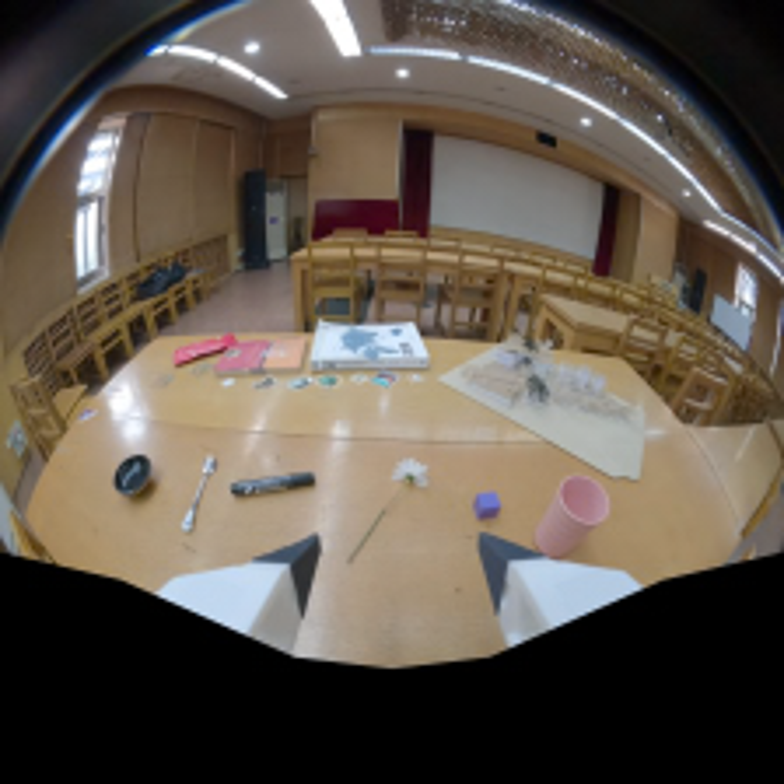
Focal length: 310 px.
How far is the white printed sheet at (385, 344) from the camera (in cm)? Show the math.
True size ≈ 28.9 cm
Edges: (313, 344), (425, 344)
Size in pixels = 425 − 313 = 112 px
Distance = focal length × true size ÷ size in pixels = 310 × 28.9 ÷ 112 = 80.0 cm
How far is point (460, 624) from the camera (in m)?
0.274
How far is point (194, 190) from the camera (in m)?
3.103
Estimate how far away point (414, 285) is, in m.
2.698
